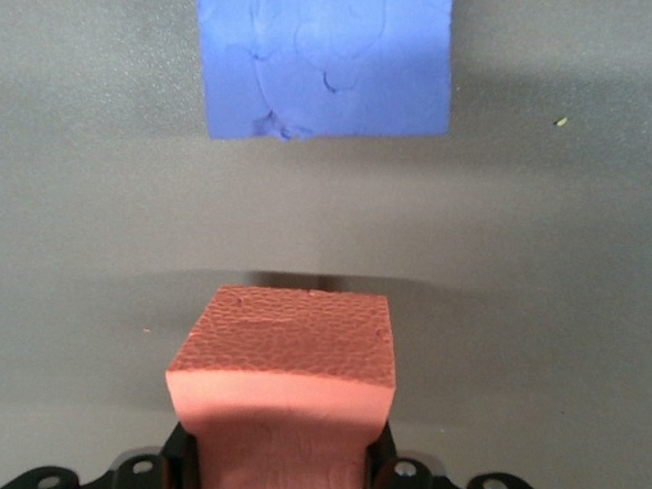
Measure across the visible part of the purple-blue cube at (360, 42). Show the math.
True size ≈ 6.0 cm
Endpoints: (200, 42), (450, 42)
Size in pixels = 450 − 200 = 250 px
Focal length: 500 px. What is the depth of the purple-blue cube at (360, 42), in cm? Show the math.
Depth = focal length × true size / size in pixels = 500 × 6.0 / 250 = 12.0 cm
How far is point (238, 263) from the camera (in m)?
0.198
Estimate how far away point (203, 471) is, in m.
0.137
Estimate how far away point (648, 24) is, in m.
0.162
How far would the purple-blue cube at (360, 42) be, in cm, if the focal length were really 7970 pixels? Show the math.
Depth = focal length × true size / size in pixels = 7970 × 6.0 / 250 = 191.3 cm
